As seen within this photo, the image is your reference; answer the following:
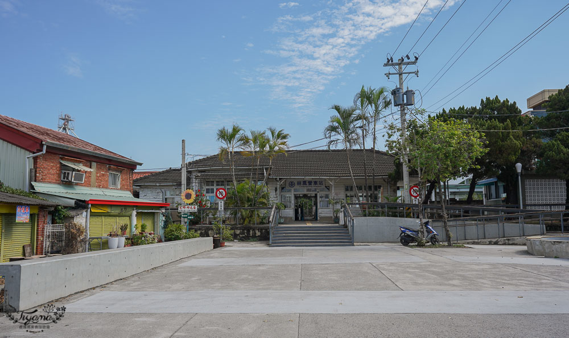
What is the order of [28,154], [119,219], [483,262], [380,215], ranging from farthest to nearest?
[380,215]
[119,219]
[28,154]
[483,262]

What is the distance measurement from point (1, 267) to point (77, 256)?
1892mm

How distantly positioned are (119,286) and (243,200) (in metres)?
15.2

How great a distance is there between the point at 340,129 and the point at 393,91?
3.75 metres

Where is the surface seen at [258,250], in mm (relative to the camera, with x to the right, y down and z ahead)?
(-1092, 3443, 17141)

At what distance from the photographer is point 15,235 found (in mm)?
12758

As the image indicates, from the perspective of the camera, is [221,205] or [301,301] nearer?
[301,301]

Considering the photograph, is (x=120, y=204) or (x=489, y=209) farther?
(x=489, y=209)

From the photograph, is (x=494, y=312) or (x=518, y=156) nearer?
(x=494, y=312)

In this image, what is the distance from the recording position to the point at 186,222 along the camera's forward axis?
21156 mm

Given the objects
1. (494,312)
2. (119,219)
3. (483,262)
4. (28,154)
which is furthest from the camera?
(119,219)

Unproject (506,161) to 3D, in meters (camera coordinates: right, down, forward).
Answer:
(12.70, -0.41, 23.23)

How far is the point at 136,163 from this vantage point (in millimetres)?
21672

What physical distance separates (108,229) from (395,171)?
16.9m

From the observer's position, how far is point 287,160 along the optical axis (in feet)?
98.8

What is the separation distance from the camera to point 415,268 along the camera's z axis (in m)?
10.6

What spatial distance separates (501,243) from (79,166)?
63.3 ft

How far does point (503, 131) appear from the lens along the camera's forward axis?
23391mm

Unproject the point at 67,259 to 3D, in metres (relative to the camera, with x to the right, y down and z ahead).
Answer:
(-4.09, 1.70, 7.67)

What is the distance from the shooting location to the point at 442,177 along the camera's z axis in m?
17.2

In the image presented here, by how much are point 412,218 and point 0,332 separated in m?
19.2

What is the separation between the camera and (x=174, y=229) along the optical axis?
64.3 feet

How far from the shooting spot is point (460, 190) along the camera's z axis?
5975 cm
